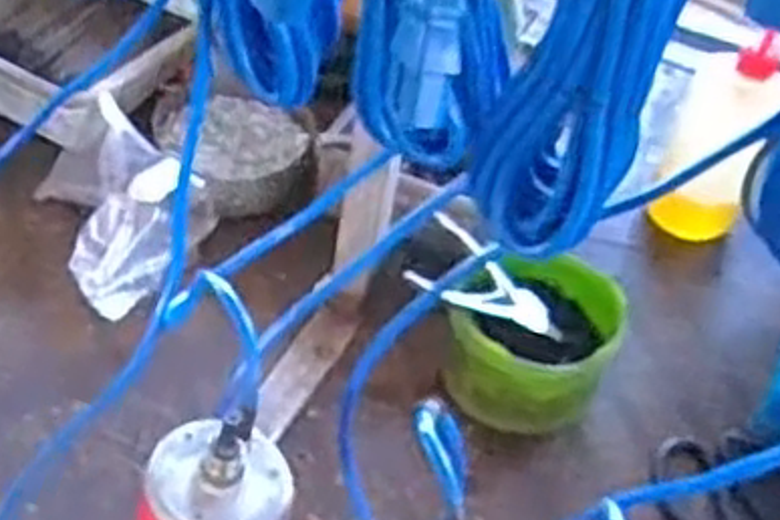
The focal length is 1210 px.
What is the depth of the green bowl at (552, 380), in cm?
87.5
